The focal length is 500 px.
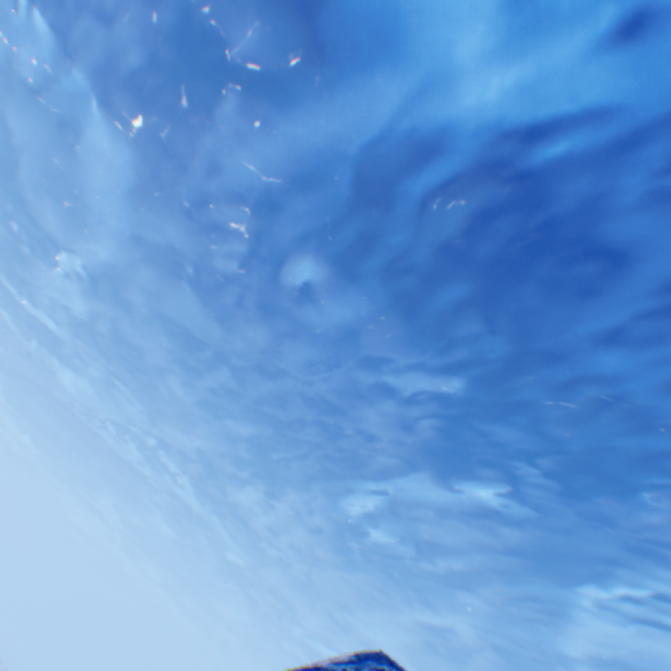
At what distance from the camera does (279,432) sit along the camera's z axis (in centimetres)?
1761

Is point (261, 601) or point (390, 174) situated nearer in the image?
point (390, 174)

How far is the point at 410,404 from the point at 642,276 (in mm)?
6214

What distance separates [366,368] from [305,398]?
307cm

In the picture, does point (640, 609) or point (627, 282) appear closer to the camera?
point (627, 282)

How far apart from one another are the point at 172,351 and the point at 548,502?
1283 centimetres

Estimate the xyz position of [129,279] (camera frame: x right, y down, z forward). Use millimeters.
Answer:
(-6823, -1811, 16120)

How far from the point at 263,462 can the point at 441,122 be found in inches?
592

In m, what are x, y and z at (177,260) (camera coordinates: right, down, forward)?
(-4.57, -2.11, 14.18)

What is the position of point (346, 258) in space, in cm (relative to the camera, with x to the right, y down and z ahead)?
(20, -165, 1111)

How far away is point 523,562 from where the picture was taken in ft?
49.7

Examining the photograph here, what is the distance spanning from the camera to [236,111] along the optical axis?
10119mm

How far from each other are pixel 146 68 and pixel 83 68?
202 centimetres

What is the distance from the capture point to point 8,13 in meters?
11.4

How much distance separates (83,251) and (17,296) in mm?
7965

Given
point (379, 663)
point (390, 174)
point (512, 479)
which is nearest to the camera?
point (379, 663)

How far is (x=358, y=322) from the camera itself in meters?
12.2

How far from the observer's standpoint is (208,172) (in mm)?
11498

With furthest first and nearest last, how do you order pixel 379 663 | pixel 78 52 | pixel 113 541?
1. pixel 113 541
2. pixel 78 52
3. pixel 379 663

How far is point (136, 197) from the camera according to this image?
13315mm

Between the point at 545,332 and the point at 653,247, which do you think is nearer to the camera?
the point at 653,247

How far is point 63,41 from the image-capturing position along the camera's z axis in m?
11.2

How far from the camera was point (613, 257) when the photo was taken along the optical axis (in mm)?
8412
